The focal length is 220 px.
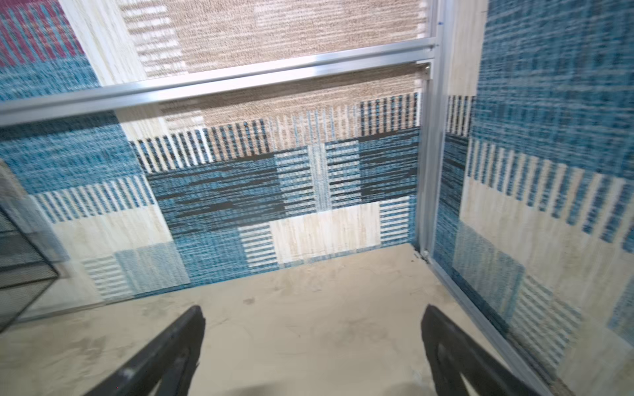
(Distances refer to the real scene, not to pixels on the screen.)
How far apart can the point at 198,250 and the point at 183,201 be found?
0.368 feet

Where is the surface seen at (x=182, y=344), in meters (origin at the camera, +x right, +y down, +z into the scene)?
(-0.048, 0.050, 0.081)

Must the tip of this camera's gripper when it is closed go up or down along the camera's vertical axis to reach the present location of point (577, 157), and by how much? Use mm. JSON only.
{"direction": "up", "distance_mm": 88}

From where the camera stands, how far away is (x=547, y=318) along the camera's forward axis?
291mm

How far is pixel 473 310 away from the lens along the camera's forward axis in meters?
0.412

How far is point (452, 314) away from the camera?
366 millimetres

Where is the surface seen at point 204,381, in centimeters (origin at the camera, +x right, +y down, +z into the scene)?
(-16.3, 25.8, 33.2)

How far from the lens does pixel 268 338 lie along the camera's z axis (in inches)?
14.82

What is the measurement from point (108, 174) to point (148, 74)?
19.8cm

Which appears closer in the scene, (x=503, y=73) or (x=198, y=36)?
(x=503, y=73)

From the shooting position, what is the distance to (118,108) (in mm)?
362

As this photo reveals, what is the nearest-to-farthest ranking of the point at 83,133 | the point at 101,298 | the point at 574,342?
the point at 574,342 → the point at 83,133 → the point at 101,298

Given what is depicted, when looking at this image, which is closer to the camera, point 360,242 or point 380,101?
point 380,101

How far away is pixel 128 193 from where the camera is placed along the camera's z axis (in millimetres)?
445

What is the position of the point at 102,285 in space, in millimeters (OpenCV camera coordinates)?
(-483, 191, 508)

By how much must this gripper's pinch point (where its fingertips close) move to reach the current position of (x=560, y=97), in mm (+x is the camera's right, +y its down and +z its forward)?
(261, -149, 140)

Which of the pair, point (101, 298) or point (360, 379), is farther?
point (101, 298)

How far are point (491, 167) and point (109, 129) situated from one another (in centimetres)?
64.3

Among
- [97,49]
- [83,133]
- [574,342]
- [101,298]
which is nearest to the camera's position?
[574,342]

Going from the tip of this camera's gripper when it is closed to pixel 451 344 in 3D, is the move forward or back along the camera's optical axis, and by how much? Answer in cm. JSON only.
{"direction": "back", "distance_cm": 1.8}

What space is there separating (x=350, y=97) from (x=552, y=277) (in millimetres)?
378

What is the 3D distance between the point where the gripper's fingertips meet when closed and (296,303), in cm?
36.3

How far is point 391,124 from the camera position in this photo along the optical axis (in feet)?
1.463

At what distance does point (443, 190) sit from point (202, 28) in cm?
51.7

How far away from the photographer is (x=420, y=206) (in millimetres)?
502

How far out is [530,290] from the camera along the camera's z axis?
308 mm

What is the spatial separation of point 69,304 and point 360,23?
2.724ft
